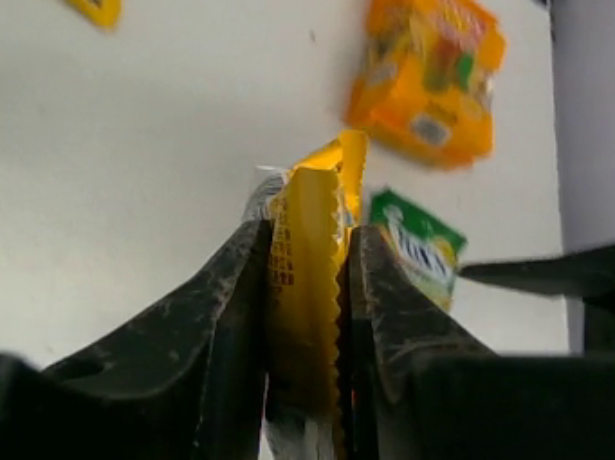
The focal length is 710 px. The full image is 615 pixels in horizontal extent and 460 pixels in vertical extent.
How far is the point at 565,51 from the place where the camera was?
0.918 m

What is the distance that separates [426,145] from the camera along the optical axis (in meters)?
0.629

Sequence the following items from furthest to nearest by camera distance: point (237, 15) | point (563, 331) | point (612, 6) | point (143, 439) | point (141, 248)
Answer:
1. point (612, 6)
2. point (563, 331)
3. point (237, 15)
4. point (141, 248)
5. point (143, 439)

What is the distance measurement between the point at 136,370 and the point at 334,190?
0.048m

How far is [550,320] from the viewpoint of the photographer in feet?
2.603

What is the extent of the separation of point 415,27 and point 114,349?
57.0cm

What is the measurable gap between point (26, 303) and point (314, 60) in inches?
12.29

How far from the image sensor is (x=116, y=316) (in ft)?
1.562

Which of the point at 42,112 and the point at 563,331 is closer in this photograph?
the point at 42,112

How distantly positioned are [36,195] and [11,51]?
0.094 meters

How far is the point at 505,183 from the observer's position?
0.770 metres

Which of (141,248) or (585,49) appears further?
(585,49)

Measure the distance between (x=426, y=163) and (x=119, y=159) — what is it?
0.305 meters

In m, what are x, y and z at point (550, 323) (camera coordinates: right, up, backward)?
(0.272, -0.104, -0.792)

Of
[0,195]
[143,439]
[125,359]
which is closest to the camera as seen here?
[143,439]

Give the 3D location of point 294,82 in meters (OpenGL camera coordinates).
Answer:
(-0.011, 0.126, -0.593)

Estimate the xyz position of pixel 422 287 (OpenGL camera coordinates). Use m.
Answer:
(0.101, -0.049, -0.623)

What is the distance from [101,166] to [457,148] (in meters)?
0.318

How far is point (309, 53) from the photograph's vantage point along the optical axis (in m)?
0.607

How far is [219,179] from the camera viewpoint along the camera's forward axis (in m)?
0.537

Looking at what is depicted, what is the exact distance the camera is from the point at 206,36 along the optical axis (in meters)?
0.542

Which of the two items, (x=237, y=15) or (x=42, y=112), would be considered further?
(x=237, y=15)

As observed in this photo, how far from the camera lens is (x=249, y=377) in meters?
0.094
